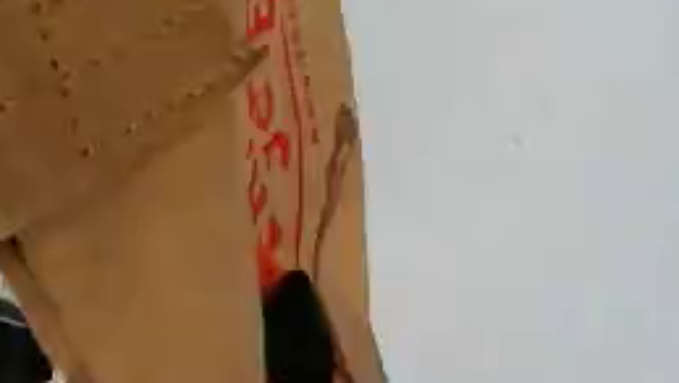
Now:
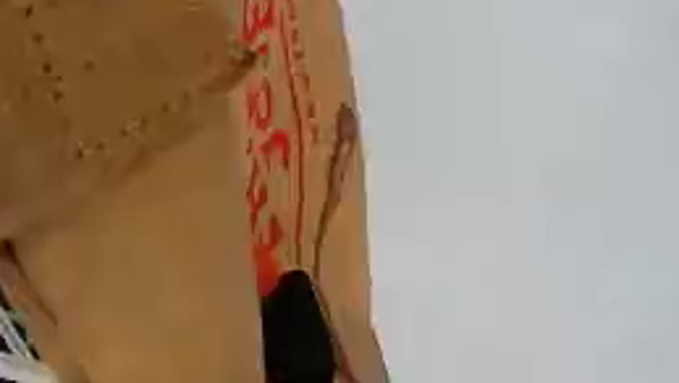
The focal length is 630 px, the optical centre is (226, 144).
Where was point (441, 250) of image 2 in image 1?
[447, 216]
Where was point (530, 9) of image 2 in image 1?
out of view
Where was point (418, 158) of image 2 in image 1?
[423, 111]
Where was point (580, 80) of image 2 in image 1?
[617, 20]
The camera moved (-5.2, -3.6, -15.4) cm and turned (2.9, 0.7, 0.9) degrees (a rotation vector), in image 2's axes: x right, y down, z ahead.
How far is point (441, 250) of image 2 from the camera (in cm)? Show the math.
Match in image 1: (447, 216)
Lens distortion: small
Without the rotation = (447, 216) rotated by (-2.9, -0.7, -0.9) degrees = (441, 245)
Parallax in y = 245 - 250 = -5 px, too small to triangulate
Estimated depth ≈ 127.0 cm
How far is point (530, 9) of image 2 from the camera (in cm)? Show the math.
Match in image 1: out of view, so can't triangulate
Estimated depth ≈ 110.4 cm
